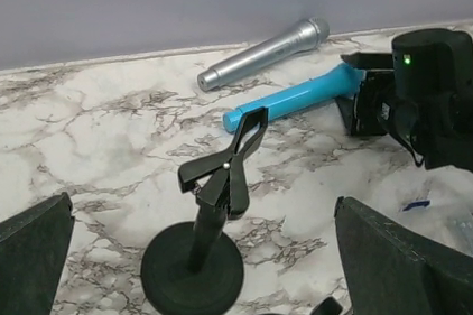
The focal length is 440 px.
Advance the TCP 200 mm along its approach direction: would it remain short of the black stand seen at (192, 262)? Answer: no
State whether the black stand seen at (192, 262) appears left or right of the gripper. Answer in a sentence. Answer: The black stand seen at (192, 262) is positioned to the gripper's left.
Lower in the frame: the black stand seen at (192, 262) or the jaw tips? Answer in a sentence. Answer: In the frame, the black stand seen at (192, 262) appears lower than the jaw tips.
